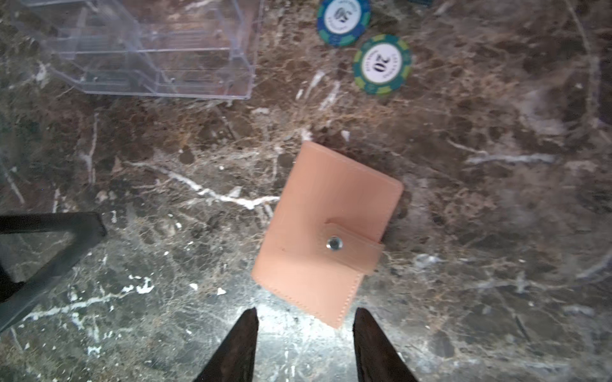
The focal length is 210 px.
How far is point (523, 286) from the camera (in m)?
0.138
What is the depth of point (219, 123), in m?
0.191
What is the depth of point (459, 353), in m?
0.146
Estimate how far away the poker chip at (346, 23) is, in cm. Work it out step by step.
Actual size ~ 3.9 cm
Endpoints: (317, 23), (368, 23)
Size in the image = 368 - 317 = 51 px
Distance = focal length * actual size / size in the image = 210 * 3.9 / 51 = 16.1 cm
